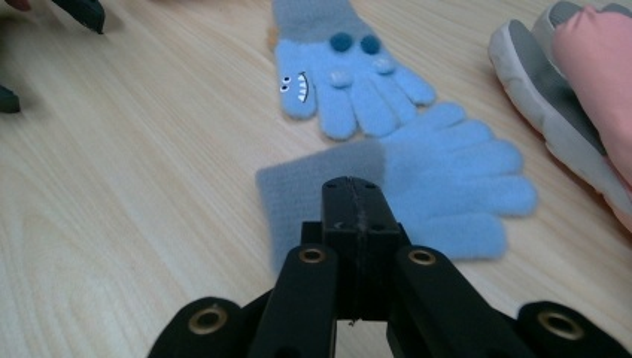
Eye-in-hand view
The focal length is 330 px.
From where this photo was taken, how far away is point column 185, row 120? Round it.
19cm
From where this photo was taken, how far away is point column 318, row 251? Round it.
7cm
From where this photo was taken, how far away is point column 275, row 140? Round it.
18cm
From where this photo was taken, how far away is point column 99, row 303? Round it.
14cm
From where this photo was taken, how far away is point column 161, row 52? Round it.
23cm
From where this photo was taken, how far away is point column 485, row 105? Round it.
20cm
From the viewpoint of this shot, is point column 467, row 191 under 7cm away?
no
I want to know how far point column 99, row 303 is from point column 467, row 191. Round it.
18cm
